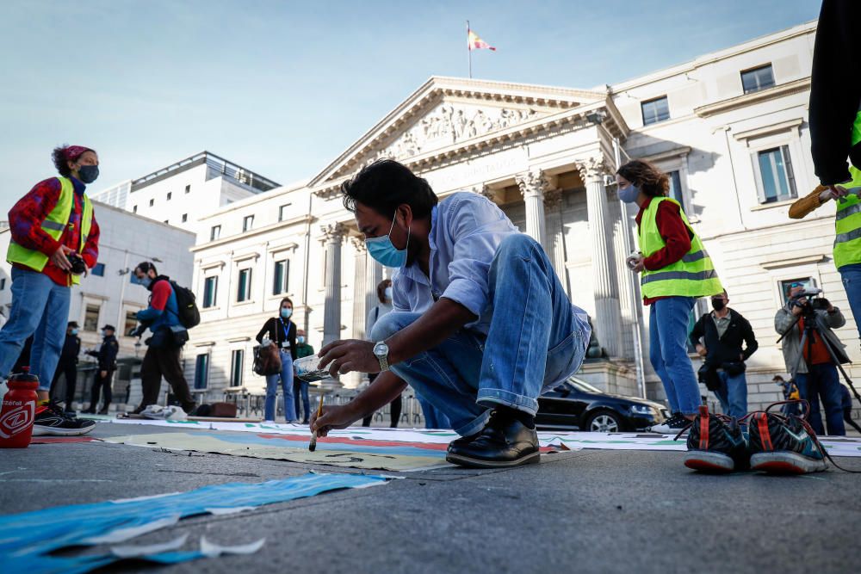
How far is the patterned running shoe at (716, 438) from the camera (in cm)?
172.2
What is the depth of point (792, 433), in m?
1.66
